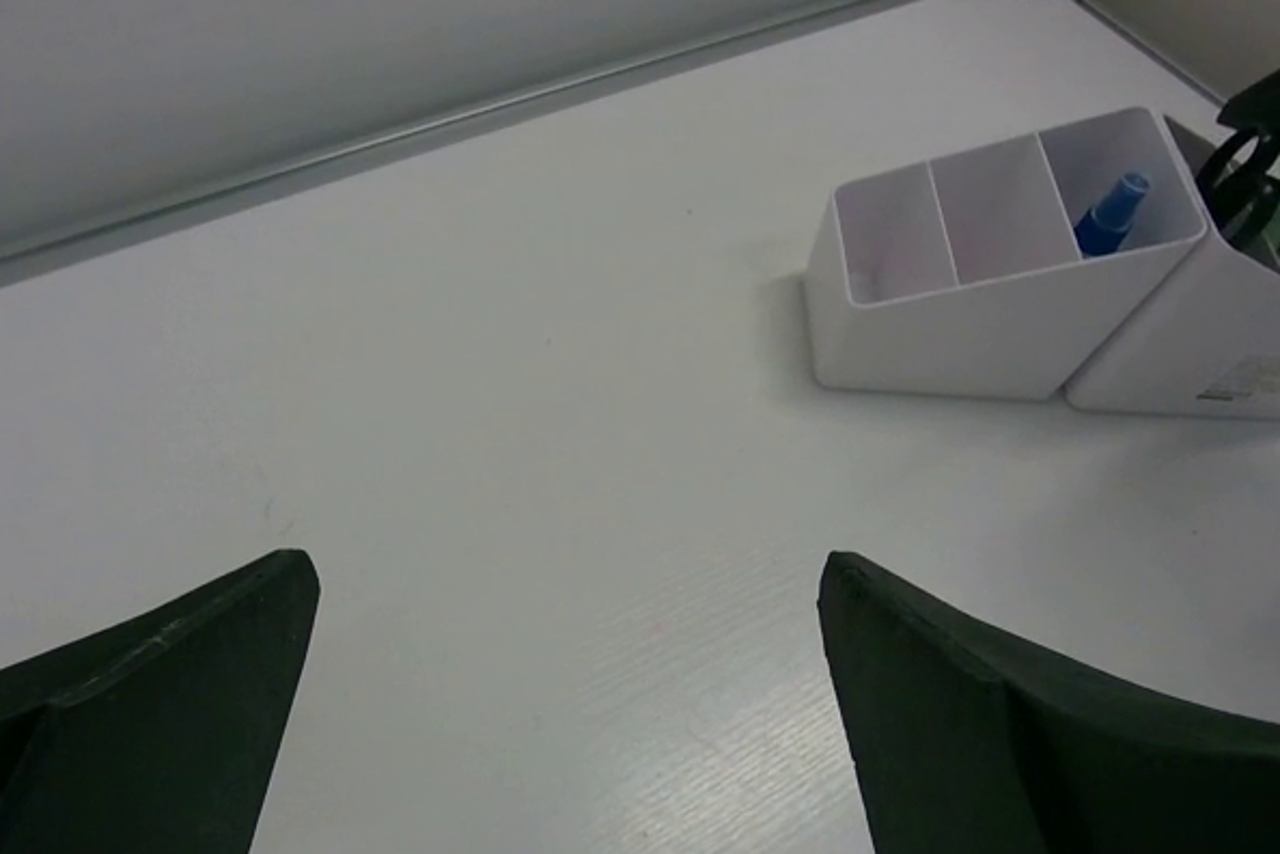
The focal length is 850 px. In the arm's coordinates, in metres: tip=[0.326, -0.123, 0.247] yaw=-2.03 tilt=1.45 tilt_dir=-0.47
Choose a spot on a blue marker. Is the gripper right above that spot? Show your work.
Blue marker: at (1104, 225)
Going straight down, the gripper lands at: (561, 827)
Offset right in the picture ≈ 0.261 m
Offset up in the picture ≈ 0.256 m
Picture right, in the arm's axes = (cos(yaw), sin(yaw)) = (cos(-2.03), sin(-2.03)) = (-0.443, -0.896)
Picture up, in the arm's axes = (-sin(yaw), cos(yaw)) = (0.896, -0.443)
Move = offset right × picture right + offset up × picture up = 0.261 × (-0.443, -0.896) + 0.256 × (0.896, -0.443) = (0.114, -0.347) m
New position = tip + move = (0.326, -0.123) + (0.114, -0.347) = (0.440, -0.470) m
Distance to move = √(0.114² + (-0.347)²) = 0.365 m
Lined up (within 0.02 m)? 0.365 ≥ 0.02, so no
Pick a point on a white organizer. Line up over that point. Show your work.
White organizer: at (951, 285)
Going straight down, the gripper lands at: (561, 827)
Offset right in the picture ≈ 0.188 m
Offset up in the picture ≈ 0.234 m
Picture right, in the arm's axes = (cos(yaw), sin(yaw)) = (cos(-2.03), sin(-2.03)) = (-0.443, -0.896)
Picture up, in the arm's axes = (-sin(yaw), cos(yaw)) = (0.896, -0.443)
Move = offset right × picture right + offset up × picture up = 0.188 × (-0.443, -0.896) + 0.234 × (0.896, -0.443) = (0.126, -0.272) m
New position = tip + move = (0.326, -0.123) + (0.126, -0.272) = (0.452, -0.395) m
Distance to move = √(0.126² + (-0.272)²) = 0.300 m
Lined up before moving (within 0.02 m)? 0.300 ≥ 0.02, so no
